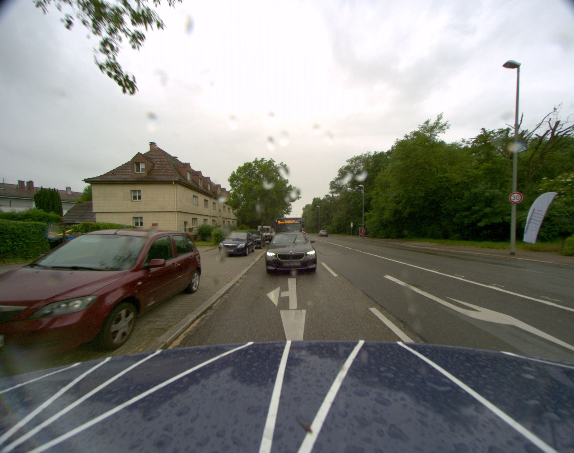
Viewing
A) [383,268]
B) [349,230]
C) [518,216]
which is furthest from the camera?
[349,230]

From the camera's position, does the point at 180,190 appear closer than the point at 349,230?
Yes

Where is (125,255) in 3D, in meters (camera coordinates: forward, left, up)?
(4.32, 3.21, -0.58)

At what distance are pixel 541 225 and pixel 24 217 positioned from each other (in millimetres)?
41320

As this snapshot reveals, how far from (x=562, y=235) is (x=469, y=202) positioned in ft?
20.6

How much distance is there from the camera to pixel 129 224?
2145 centimetres

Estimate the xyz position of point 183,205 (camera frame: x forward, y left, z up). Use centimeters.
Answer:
(2240, 1064, 212)

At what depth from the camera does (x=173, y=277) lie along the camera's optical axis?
4.08m

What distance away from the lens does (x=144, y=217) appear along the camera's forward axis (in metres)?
21.5

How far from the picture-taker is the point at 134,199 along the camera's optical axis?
21.9 meters

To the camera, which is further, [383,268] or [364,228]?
[364,228]

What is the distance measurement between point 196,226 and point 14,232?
1608cm

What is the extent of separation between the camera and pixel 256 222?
49175mm

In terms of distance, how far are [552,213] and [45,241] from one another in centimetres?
3079

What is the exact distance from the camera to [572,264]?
9.14 m

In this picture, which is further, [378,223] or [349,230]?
[349,230]

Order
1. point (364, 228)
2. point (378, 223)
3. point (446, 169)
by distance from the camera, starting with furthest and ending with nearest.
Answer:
point (364, 228) > point (378, 223) > point (446, 169)

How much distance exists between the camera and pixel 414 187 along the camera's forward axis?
74.5 ft

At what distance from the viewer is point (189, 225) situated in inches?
948

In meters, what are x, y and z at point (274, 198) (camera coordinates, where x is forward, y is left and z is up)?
(20.97, 1.20, 2.71)

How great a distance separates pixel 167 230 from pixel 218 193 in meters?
14.1

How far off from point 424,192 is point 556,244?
9.85m

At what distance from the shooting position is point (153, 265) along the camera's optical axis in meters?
4.09
